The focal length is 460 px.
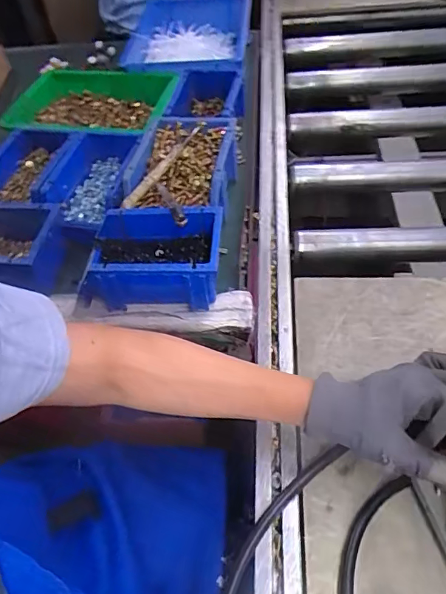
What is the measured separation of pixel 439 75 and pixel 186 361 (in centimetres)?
80.1

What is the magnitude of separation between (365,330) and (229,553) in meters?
0.289

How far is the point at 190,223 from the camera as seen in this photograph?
1.765 feet

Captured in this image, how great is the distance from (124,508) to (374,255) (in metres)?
0.450

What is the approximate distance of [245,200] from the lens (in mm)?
645

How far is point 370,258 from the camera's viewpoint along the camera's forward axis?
632 mm

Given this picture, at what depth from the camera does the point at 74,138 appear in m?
0.681

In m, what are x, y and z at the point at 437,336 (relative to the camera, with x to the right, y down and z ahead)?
(0.239, 0.044, 0.506)

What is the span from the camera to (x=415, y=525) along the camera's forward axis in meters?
0.392

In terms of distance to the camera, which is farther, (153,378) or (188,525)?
(188,525)

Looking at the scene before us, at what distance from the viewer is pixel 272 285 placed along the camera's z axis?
58.3 cm

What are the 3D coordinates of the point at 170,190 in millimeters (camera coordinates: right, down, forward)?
(-69, -139, 595)

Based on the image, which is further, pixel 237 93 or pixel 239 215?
pixel 237 93

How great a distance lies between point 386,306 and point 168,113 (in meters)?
0.416

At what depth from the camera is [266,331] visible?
1.733 feet

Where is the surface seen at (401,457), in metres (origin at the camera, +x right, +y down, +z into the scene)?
(0.132, 0.118, 0.335)

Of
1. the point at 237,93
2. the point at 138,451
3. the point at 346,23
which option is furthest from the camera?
the point at 346,23

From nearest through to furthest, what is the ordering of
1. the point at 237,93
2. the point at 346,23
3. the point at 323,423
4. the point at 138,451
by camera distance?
the point at 323,423 < the point at 138,451 < the point at 237,93 < the point at 346,23

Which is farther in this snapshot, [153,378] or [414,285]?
[414,285]

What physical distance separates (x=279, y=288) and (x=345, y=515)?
0.879ft

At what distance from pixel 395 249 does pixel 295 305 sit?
0.617 feet

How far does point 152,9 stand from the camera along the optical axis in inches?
47.13

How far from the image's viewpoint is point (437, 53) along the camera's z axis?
1.003m
